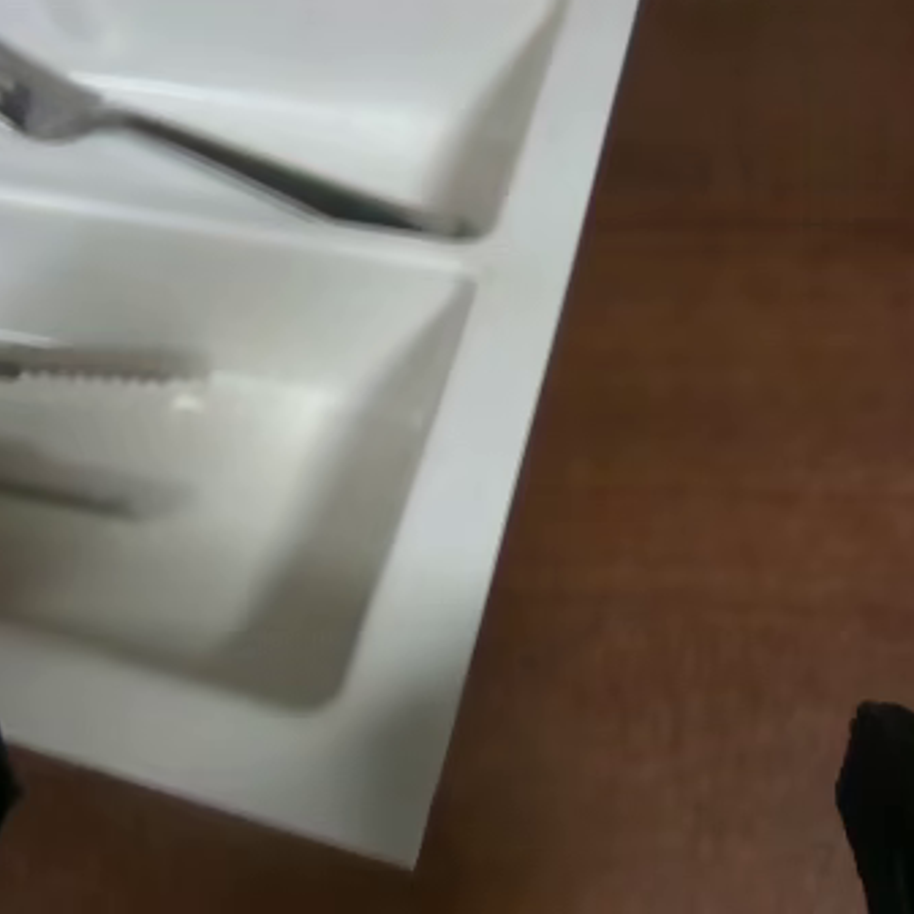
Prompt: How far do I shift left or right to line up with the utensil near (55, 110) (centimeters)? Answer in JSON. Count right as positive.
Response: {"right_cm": -11.8}

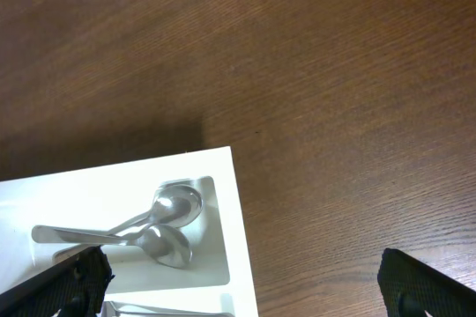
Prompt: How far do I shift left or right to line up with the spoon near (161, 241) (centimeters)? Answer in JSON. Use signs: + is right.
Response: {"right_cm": -7.9}

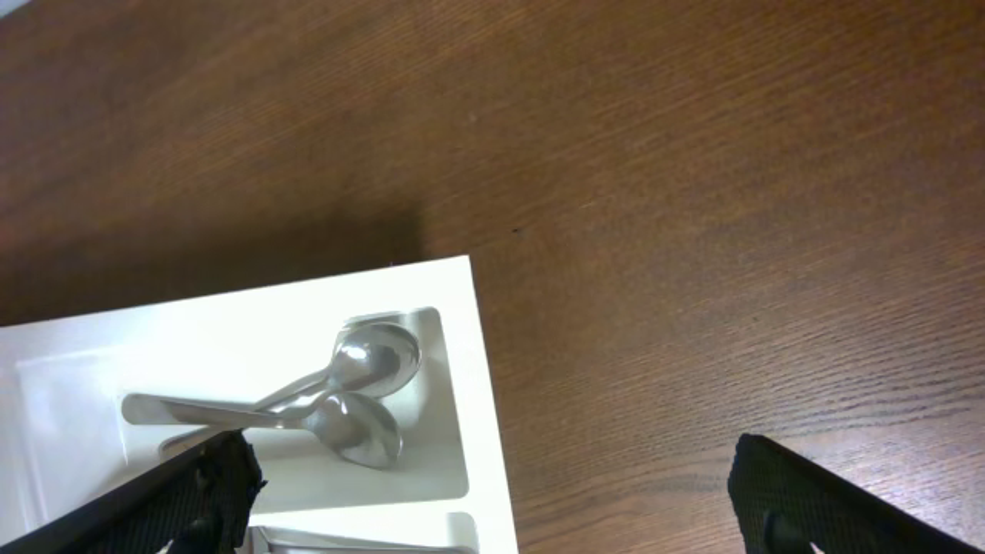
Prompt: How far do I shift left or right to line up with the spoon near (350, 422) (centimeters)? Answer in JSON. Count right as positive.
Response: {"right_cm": -7.7}

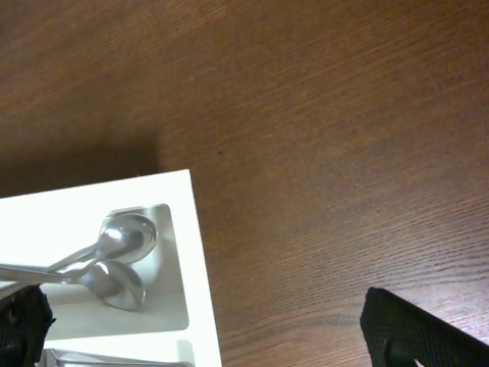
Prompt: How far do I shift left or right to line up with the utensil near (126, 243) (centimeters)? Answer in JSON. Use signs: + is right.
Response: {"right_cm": -6.3}

